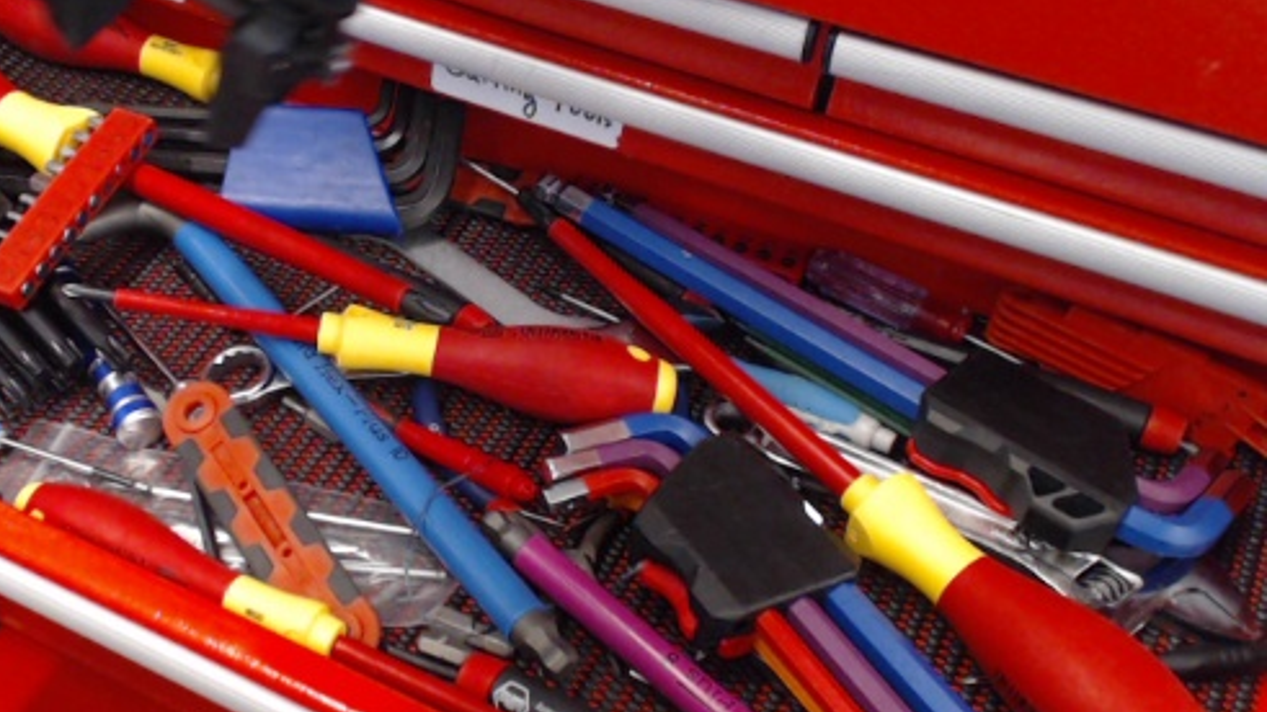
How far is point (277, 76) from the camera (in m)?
0.380
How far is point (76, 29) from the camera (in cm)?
41.7
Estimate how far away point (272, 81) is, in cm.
38.0
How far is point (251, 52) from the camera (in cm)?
37.3
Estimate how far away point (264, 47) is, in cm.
37.1
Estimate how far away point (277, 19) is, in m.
0.373
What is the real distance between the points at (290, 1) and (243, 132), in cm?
4.3
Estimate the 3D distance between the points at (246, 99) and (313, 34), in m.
0.025
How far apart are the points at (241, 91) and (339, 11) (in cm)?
4.0
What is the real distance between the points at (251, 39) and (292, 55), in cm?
1.4
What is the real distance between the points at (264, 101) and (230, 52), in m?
0.016
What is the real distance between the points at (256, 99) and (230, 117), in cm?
1.6
